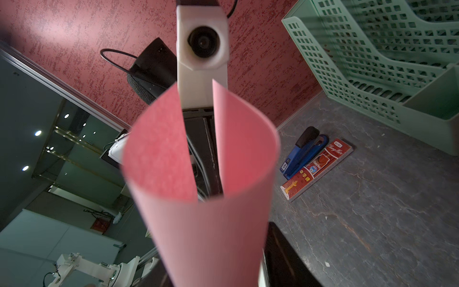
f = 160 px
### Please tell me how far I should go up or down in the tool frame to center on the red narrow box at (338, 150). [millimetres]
Go 108 mm down.

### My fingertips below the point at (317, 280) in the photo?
No.

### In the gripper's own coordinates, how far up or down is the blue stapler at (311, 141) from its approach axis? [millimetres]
The gripper should go 111 mm down.

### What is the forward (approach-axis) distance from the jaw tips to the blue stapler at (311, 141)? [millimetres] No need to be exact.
330 mm or so.

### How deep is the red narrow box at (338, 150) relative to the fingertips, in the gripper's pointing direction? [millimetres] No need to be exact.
282 mm in the pointing direction.

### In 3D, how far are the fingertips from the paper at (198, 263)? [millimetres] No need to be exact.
About 55 mm straight-line.

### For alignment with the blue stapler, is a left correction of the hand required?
no

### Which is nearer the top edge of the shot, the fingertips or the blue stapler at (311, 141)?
The blue stapler at (311, 141) is nearer the top of the shot than the fingertips.

